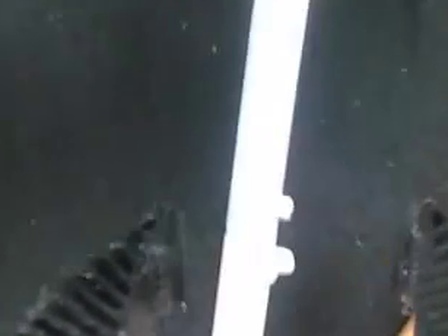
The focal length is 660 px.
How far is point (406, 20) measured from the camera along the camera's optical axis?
0.517 ft

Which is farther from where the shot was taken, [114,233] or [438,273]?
[114,233]

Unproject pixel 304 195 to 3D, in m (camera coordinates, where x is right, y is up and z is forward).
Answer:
(0.020, -0.007, 0.167)

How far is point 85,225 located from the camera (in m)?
0.16

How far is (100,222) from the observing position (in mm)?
164

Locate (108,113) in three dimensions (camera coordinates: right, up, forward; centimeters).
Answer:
(-2.7, 1.3, 15.6)

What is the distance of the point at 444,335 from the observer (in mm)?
95

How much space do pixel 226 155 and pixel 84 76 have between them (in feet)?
0.13

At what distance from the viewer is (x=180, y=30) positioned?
0.15 m

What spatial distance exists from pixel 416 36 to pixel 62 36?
0.08 meters

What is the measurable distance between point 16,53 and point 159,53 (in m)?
0.03

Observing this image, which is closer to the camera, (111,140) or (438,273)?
(438,273)

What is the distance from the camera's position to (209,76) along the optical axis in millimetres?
157

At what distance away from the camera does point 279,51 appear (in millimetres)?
150

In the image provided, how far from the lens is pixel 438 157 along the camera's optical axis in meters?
0.17
